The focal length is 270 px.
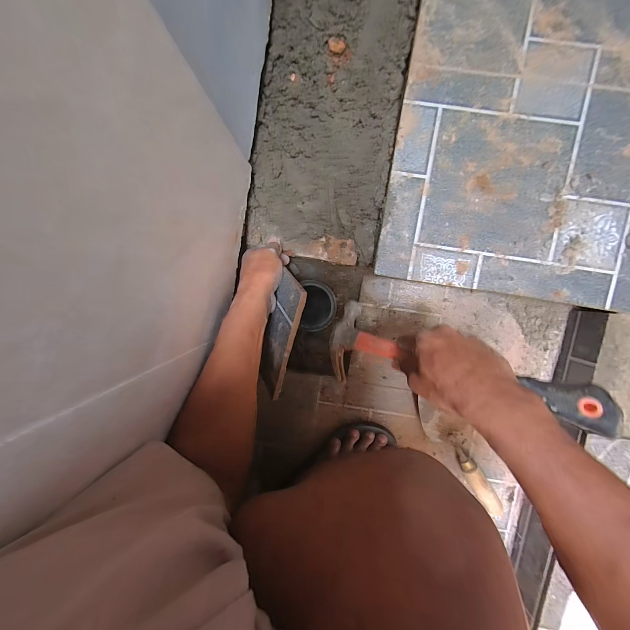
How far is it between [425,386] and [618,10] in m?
0.59

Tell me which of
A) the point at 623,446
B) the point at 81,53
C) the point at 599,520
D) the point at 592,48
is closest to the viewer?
the point at 81,53

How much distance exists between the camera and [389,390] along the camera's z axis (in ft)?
1.75

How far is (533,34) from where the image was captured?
39.1 centimetres

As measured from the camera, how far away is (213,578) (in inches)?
8.62

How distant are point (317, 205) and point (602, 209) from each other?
420mm

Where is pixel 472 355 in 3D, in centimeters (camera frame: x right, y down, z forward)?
(16.9, 4.3, 29.5)

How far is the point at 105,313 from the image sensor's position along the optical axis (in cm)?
17.6

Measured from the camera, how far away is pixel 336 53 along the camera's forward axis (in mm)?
428

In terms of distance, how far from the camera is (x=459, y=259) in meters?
0.42

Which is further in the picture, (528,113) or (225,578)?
(528,113)

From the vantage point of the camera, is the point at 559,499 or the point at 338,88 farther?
the point at 338,88

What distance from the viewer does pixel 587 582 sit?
21.1 cm

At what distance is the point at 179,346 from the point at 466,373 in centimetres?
29.4

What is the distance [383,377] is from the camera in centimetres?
53.1

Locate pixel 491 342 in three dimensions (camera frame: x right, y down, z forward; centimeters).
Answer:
(32.8, 5.1, 51.1)

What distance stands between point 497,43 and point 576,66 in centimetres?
11.6

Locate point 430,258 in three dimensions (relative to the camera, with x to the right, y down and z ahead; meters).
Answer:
(0.179, -0.088, 0.425)

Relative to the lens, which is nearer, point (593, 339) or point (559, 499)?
point (559, 499)

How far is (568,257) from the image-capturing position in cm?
41.2

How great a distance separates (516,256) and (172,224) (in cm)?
46.8

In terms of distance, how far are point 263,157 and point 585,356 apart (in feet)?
2.03

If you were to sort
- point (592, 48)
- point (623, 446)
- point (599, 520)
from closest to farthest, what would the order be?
point (599, 520), point (592, 48), point (623, 446)
